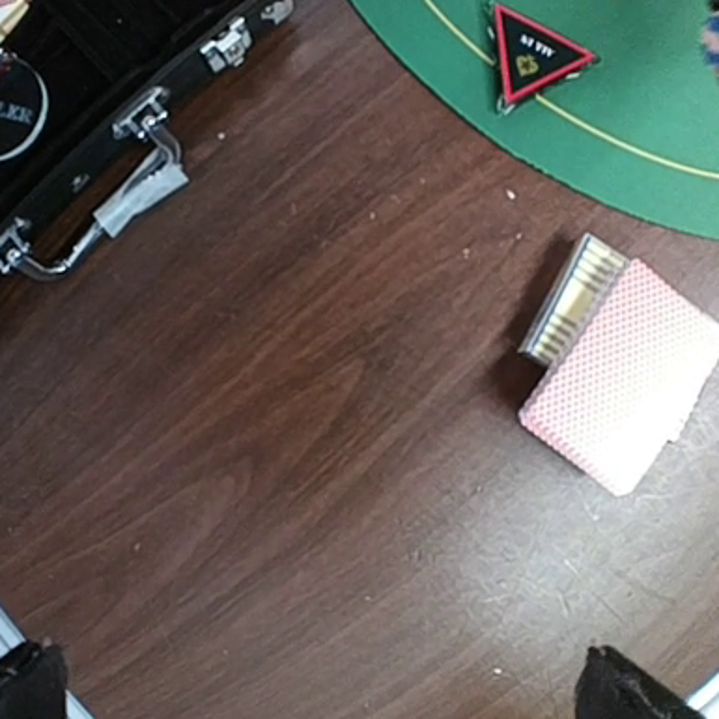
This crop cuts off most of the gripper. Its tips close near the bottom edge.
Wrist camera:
Q: In the image from the wrist camera, what shift lines the gripper up on the black case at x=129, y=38?
A: Needs 100 mm to the left and 123 mm up to point at the black case.
Q: In the image seen by the wrist camera, must the arm shift upward or downward to aim at the red triangle?
A: Up, in the camera frame.
Q: How far should you strafe to line up with the red triangle?
A: It's 126 mm to the right.
Q: Work out how far the red triangle is from the camera's viewpoint.
A: Depth: 285 mm.
Q: Estimate how much forward motion is left before the fingertips come level with the black case.
A: Roughly 277 mm ahead of the tips.
